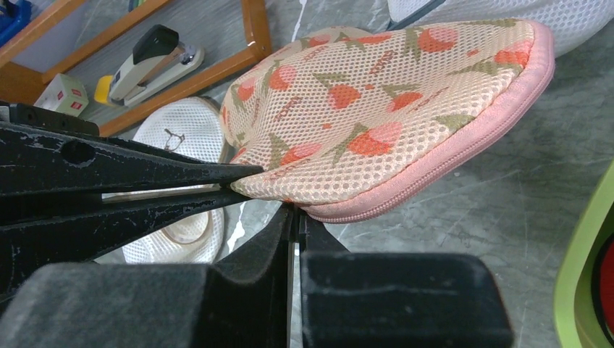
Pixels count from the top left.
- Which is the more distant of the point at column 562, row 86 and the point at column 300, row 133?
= point at column 562, row 86
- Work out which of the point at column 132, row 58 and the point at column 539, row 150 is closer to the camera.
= point at column 539, row 150
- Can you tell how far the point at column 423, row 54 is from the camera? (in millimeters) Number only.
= 173
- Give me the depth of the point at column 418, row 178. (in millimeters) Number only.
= 112
